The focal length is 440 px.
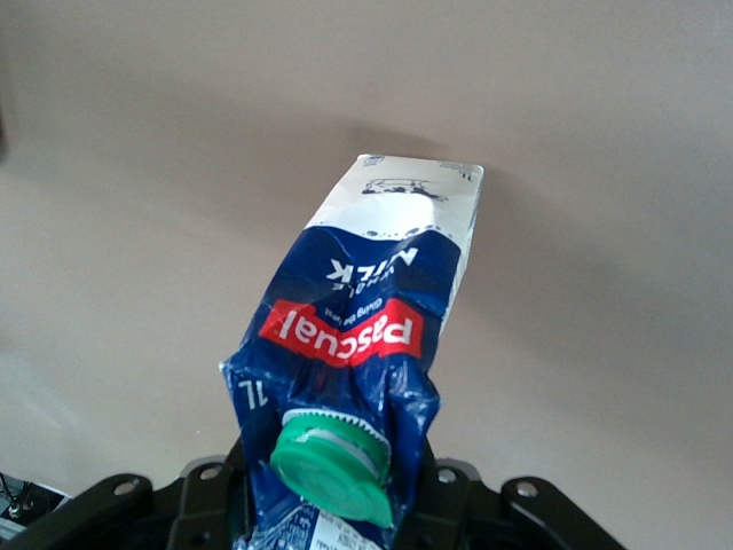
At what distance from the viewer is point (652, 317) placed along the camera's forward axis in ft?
1.076

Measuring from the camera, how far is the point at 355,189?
0.665 ft

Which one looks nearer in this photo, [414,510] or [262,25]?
[414,510]

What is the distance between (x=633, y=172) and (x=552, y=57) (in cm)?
8.9

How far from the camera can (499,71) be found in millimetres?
263

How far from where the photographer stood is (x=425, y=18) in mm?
257

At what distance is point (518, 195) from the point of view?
0.301 m

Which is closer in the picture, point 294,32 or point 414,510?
point 414,510

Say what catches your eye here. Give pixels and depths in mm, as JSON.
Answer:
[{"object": "green cap", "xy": [332, 453], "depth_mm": 108}]

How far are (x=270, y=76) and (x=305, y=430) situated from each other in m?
0.256

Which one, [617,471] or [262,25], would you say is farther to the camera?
[617,471]

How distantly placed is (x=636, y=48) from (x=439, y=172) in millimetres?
133

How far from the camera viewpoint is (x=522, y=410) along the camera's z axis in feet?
1.338

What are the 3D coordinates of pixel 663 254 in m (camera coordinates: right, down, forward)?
(0.201, -0.015, 0.301)

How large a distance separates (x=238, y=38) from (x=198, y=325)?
273 millimetres

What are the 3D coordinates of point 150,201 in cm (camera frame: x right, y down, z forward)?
(-18.5, -6.4, 37.3)

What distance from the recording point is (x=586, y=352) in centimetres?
35.7

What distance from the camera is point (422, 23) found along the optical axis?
259 millimetres
